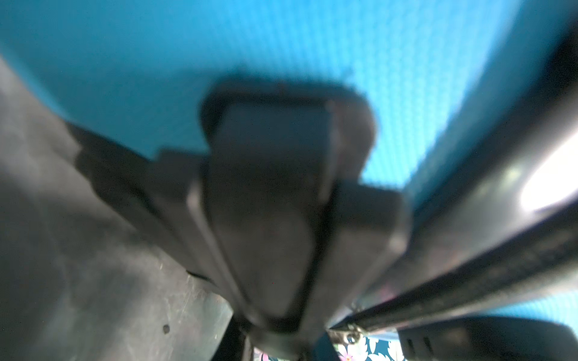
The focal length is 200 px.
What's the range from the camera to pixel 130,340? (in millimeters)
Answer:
83 mm
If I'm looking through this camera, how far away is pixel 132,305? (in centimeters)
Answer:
8.3 cm
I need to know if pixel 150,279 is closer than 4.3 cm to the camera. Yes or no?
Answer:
no
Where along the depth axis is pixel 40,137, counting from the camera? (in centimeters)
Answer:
5.1 cm
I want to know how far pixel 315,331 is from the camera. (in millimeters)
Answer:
63 mm
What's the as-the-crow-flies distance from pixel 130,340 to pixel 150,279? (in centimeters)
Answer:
2.1 cm
